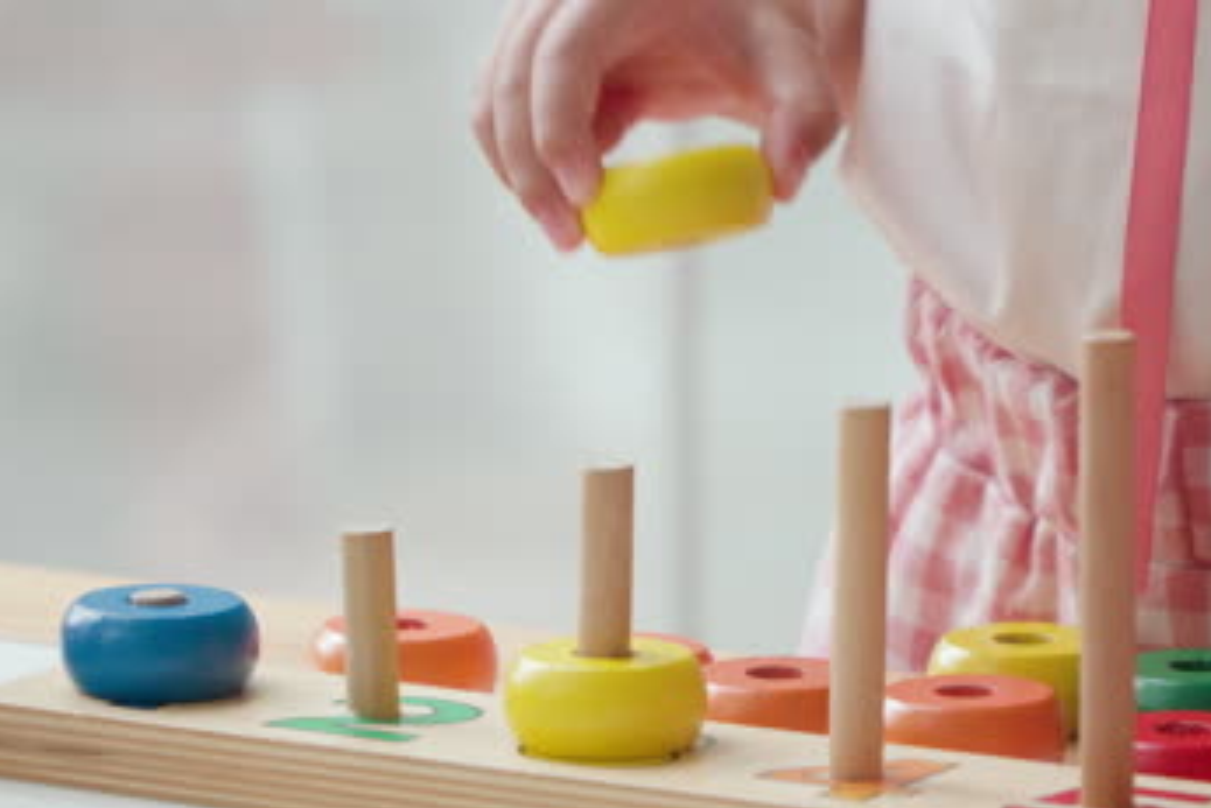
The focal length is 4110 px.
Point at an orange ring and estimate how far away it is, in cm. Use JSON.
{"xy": [978, 715], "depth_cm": 83.1}
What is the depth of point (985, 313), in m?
1.003
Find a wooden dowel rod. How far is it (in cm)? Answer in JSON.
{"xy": [1107, 571], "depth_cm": 75.4}
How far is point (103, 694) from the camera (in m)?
0.860
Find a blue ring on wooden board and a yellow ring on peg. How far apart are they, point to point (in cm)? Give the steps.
Blue ring on wooden board: at (159, 645), depth ≈ 85.2 cm
Yellow ring on peg: at (607, 701), depth ≈ 80.3 cm
Gap across the image ≈ 9.4 cm
Depth gap = 85.2 − 80.3 = 4.9 cm
Distance = √(gap across the image² + depth gap²) = √(9.4² + 4.9²) = 10.6 cm
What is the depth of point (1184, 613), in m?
0.988
